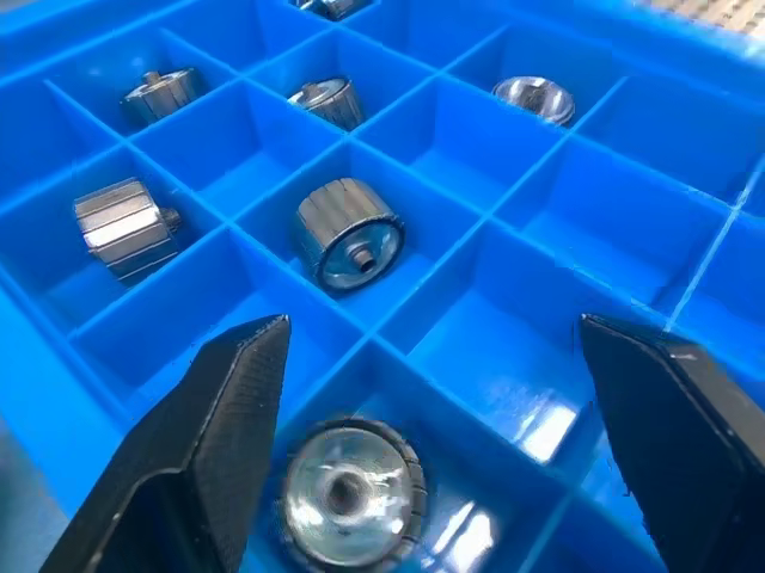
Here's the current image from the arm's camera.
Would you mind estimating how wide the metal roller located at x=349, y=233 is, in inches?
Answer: Maybe 1.3 in.
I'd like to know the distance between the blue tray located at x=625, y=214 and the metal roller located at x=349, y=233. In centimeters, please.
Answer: Close to 9.8 cm.
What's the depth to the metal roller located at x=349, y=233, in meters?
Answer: It's roughly 0.145 m from the lens.
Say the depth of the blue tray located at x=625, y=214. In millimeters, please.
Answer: The blue tray located at x=625, y=214 sits about 163 mm away.
